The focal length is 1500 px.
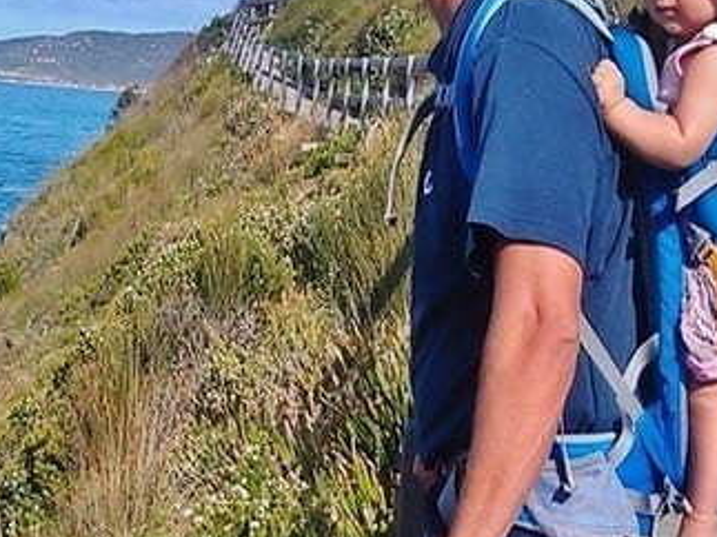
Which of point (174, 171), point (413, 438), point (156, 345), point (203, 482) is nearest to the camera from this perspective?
point (413, 438)

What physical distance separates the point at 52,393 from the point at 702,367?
327 inches

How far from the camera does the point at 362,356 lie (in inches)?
236

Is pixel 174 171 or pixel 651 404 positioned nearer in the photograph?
pixel 651 404

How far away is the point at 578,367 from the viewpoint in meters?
2.22

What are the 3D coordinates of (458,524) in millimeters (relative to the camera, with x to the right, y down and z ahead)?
(134, 345, 2045)

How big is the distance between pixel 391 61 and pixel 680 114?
1319 centimetres

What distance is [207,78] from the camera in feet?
99.3

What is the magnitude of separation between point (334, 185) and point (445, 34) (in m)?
9.07

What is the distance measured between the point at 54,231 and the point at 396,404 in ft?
61.0

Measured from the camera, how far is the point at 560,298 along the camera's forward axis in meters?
1.99

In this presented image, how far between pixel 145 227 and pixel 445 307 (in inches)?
582

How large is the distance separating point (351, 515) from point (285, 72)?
19.1 meters

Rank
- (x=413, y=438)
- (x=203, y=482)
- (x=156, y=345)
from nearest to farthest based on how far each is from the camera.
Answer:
(x=413, y=438)
(x=203, y=482)
(x=156, y=345)

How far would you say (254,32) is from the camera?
33434 mm

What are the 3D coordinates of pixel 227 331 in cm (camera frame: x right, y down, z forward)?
(-76, 36, 864)

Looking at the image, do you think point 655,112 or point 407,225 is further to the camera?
point 407,225

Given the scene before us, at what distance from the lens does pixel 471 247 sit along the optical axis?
2.02m

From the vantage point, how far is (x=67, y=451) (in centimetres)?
864

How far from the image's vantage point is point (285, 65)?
24.0 metres

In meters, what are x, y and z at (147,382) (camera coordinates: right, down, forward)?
(-1.20, 0.65, 8.54)

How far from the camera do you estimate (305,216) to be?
9.64 m
